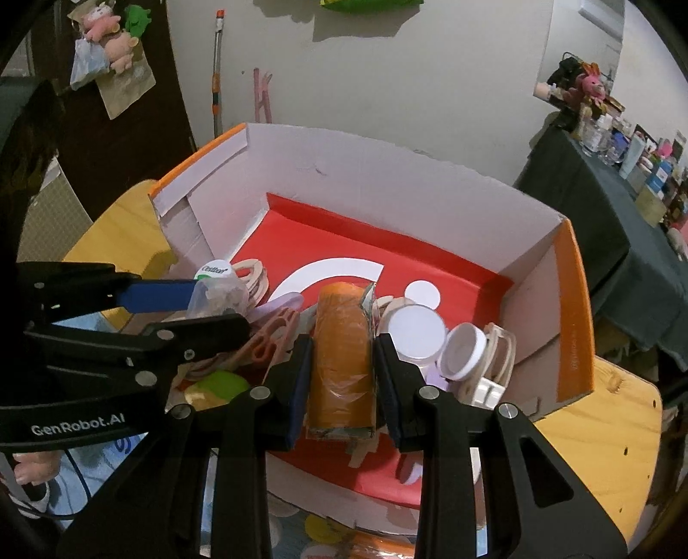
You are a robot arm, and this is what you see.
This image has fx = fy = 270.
A string stretched from pixel (209,102) to the orange wrapped roll at (341,357) would measure 1568 mm.
For the orange wrapped roll at (341,357) versus pixel (209,102), closer to the camera is the orange wrapped roll at (341,357).
The camera's distance to pixel (490,395) comes out to 122 mm.
From the lens, pixel (227,339) is about 113 mm away.
